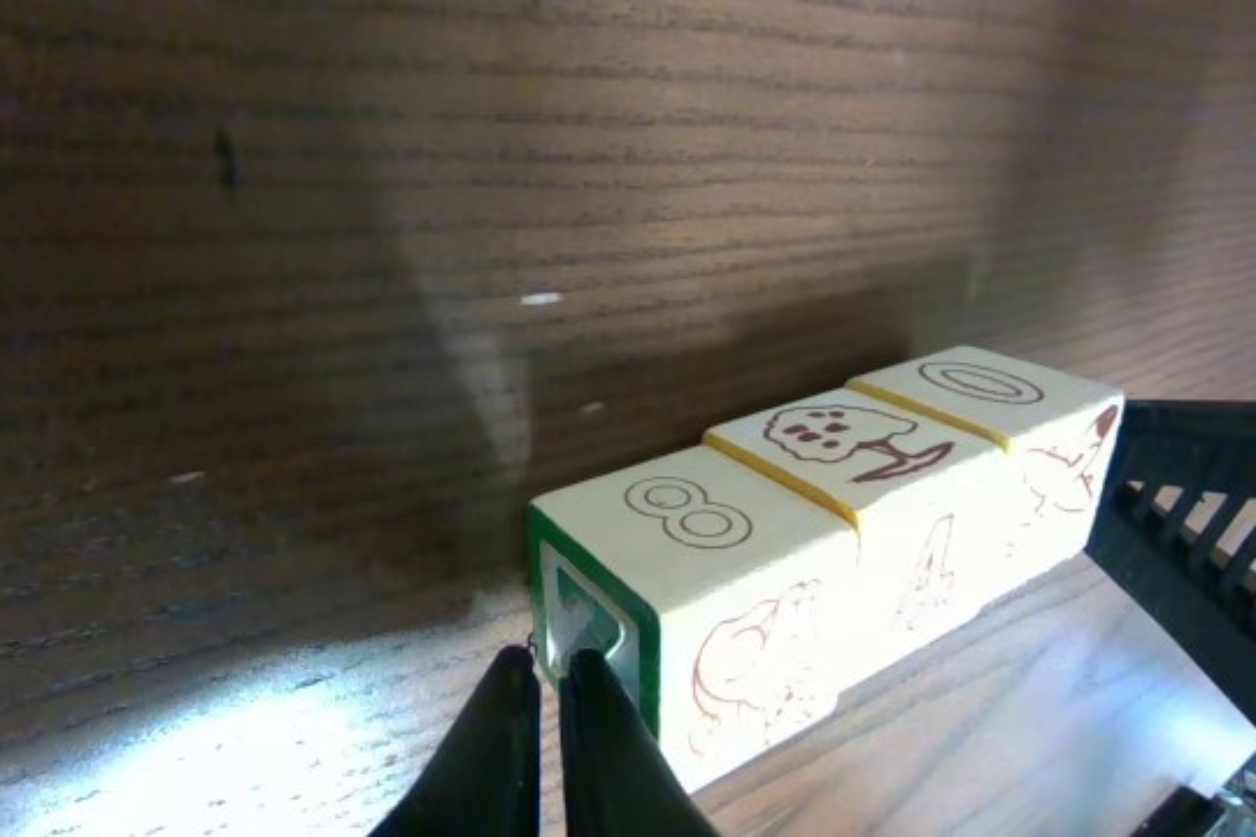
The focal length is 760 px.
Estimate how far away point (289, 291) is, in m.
0.076
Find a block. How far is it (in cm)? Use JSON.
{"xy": [694, 566], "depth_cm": 8.5}
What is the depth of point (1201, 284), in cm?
20.9
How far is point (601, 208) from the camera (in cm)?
9.4
